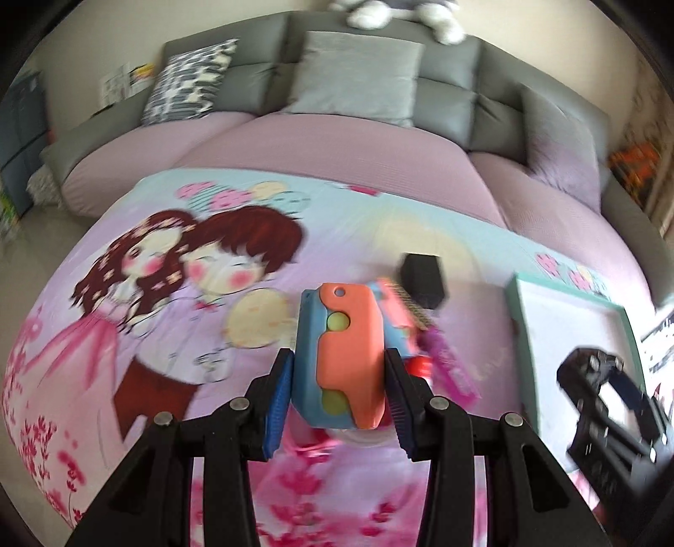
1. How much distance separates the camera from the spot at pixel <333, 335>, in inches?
Estimated at 4.4 in.
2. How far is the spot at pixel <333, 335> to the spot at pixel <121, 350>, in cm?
Best guess: 22.5 cm.
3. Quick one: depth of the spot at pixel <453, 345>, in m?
Estimated at 0.227 m.
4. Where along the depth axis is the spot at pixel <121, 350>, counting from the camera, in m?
That's 0.184 m.
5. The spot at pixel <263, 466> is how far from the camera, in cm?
It's roughly 15.2 cm from the lens.
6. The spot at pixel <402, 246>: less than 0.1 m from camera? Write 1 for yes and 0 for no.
0
